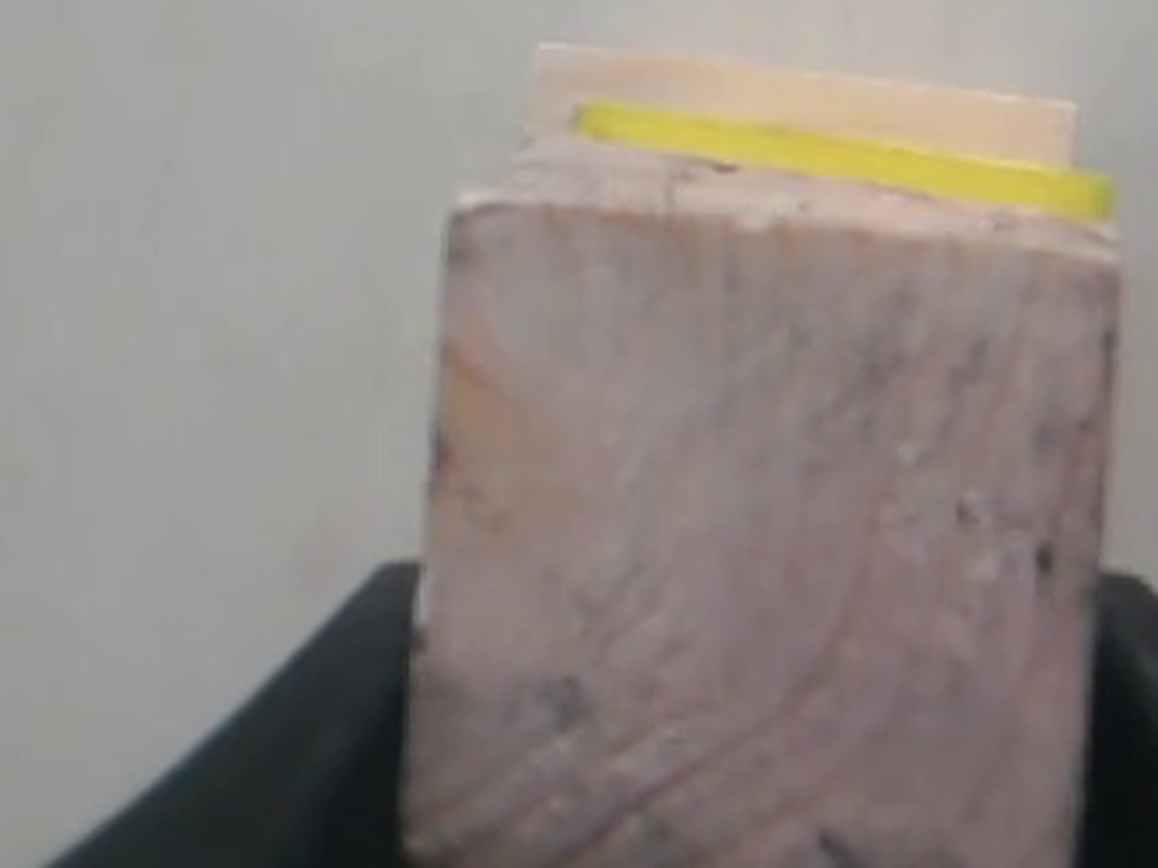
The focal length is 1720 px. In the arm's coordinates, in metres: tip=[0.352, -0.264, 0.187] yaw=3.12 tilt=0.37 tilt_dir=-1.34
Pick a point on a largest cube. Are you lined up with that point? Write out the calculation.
Largest cube: pixel (767, 488)
Where the gripper would land: (779, 696)
Error right in the image ≈ 0.002 m
Error up in the image ≈ 0.018 m
Image right, in the arm's axes = (cos(yaw), sin(yaw)) = (cos(3.12), sin(3.12)) = (-1.000, 0.022)
Image up, in the arm's axes = (-sin(yaw), cos(yaw)) = (-0.022, -1.000)
Move = error right * image right + error up * image up = 0.002 * (-1.000, 0.022) + 0.018 * (-0.022, -1.000) = (-0.002, -0.018) m
Target = tip + move = (0.352, -0.264) + (-0.002, -0.018) = (0.350, -0.282) m
Distance to move = sqrt((-0.002)^2 + (-0.018)^2) = 0.018 m
Lined up (within 0.02 m)? 0.018 < 0.02, so yes
